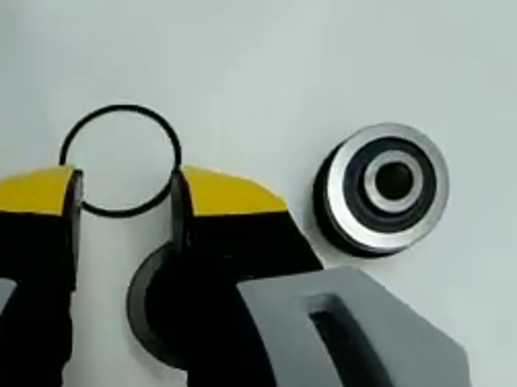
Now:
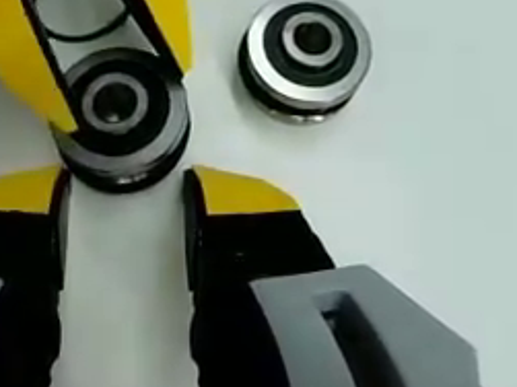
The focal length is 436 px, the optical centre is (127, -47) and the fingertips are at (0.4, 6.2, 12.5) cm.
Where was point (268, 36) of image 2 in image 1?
[346, 185]
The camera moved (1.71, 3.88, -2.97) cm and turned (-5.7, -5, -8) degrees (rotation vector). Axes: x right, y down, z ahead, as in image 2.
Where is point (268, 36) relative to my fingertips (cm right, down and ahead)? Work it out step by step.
In image 1: (346, 185)
Lens distortion: too large to triangulate
Estimated depth ≈ 13.2 cm
Right of the camera ≈ 4.5 cm
Down from the camera ≈ 2.6 cm
Offset = (right, down, depth) - fingertips = (4.5, 2.6, 13.2) - (0.4, 6.2, 12.5) = (4.1, -3.6, 0.7) cm
Between the fingers? no
